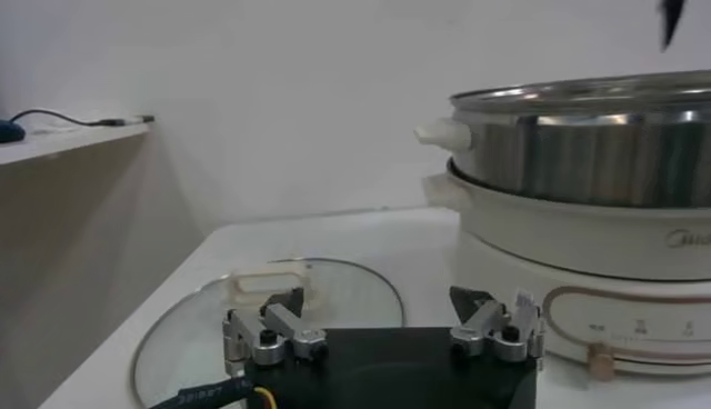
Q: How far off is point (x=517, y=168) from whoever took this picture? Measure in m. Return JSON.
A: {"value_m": 0.286}
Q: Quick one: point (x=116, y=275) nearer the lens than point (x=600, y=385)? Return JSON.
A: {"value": false}
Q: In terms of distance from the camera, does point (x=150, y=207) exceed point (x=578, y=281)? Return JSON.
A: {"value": true}
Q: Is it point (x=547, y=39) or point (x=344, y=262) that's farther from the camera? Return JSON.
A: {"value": "point (x=547, y=39)"}
